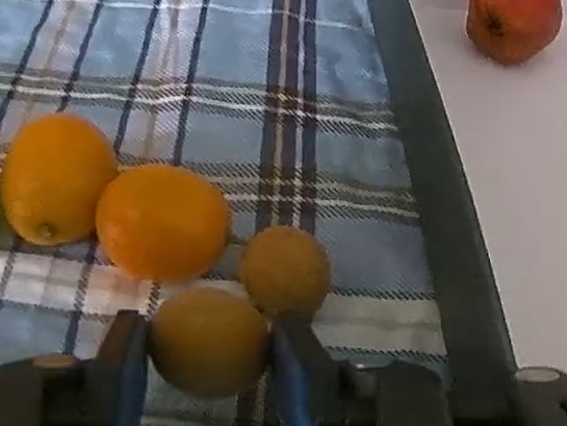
From the viewpoint of this photo, the brownish-yellow fruit near (x=205, y=333) is 13.2 centimeters away.
The estimated width of the orange near (x=165, y=225) is 3.4 centimeters.
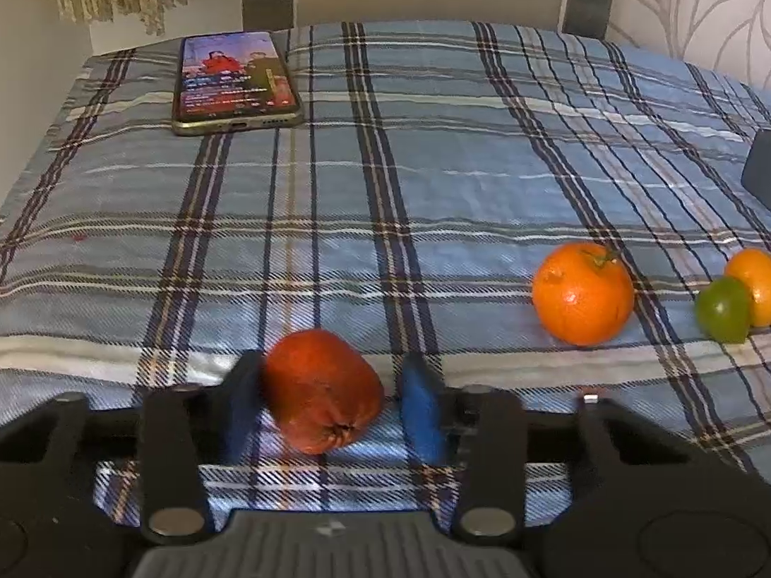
From the viewpoint of this photo, the phone near (x=234, y=83) is 33.4 centimeters away.
The estimated width of the wrinkled reddish-orange fruit near (x=325, y=392) is 2.9 centimeters.
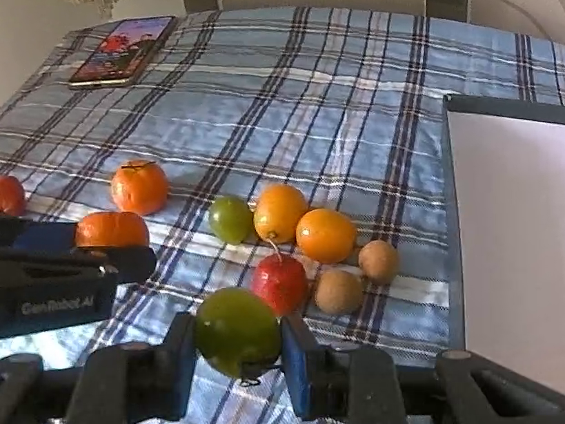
From the viewpoint of this photo, the green fruit near (x=235, y=324) is 13.6 centimeters away.
The estimated width of the green fruit near (x=235, y=324) is 2.3 centimeters.
